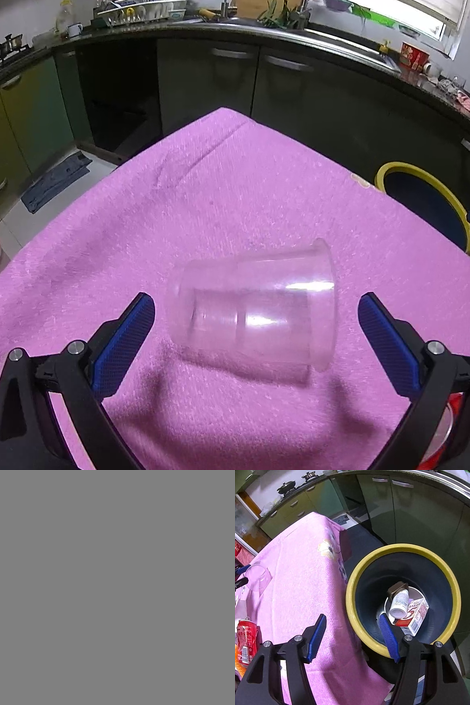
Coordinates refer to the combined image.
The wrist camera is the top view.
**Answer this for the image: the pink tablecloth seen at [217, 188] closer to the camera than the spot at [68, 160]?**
Yes.

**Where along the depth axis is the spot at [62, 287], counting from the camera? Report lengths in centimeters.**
15.5 centimeters.

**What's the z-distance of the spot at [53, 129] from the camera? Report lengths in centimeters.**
Somewhere near 115.5 centimeters.

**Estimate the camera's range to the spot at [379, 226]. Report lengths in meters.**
I'd say 0.224 meters.

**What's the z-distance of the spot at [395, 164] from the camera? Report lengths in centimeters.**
The spot at [395, 164] sits about 38.6 centimeters away.

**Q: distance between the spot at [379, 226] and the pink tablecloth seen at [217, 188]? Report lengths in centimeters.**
They're about 16.7 centimeters apart.

